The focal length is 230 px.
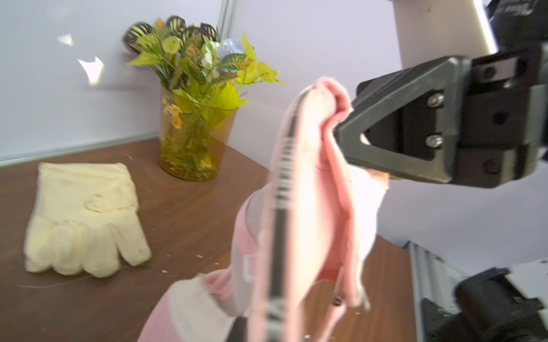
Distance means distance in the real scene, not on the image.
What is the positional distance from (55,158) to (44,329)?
1.059ft

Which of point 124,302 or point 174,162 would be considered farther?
point 174,162

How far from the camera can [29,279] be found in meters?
0.246

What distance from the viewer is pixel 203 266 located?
34.2 cm

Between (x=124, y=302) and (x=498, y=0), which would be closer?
(x=498, y=0)

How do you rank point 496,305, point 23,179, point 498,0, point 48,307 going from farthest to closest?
1. point 23,179
2. point 496,305
3. point 48,307
4. point 498,0

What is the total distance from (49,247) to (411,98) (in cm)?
40.1

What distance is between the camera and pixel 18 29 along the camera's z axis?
342mm

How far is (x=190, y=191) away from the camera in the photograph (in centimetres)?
48.0

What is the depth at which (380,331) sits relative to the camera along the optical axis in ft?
1.193

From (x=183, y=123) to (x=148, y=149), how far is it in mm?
152

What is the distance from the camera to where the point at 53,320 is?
0.224 m

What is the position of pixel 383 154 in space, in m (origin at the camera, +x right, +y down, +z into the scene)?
(0.055, -0.007, 0.125)

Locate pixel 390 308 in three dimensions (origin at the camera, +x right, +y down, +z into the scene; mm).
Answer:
(202, 226, 410)

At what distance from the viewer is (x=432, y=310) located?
0.428 m

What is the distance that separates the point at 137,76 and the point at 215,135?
225 millimetres

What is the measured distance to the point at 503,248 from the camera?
1.816 feet
